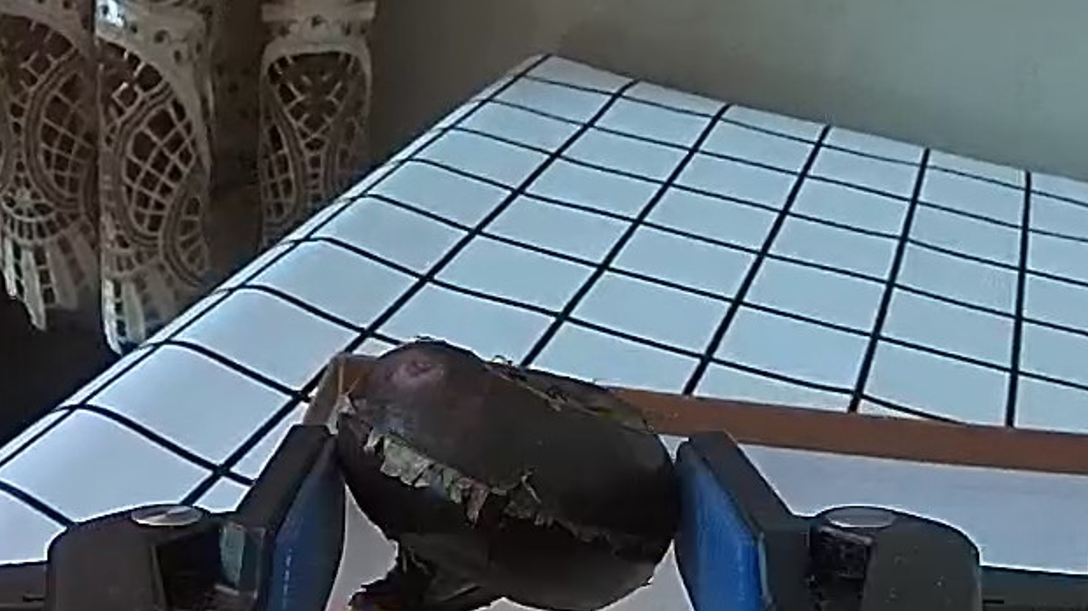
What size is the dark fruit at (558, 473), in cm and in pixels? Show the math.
Actual size: about 3.5 cm
Opposite edges: (351, 492), (672, 463)
Size in the image = sqrt((672 - 351)^2 + (492 - 463)^2) = 322 px
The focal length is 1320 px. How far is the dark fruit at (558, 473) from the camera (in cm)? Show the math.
Distance from the camera = focal length * actual size / size in the image = 1320 * 3.5 / 322 = 14.3 cm
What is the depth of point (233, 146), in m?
0.635
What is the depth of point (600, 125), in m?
0.572
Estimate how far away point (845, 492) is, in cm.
28.4
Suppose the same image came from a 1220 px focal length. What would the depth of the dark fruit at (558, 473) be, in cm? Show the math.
Distance from the camera = focal length * actual size / size in the image = 1220 * 3.5 / 322 = 13.3 cm
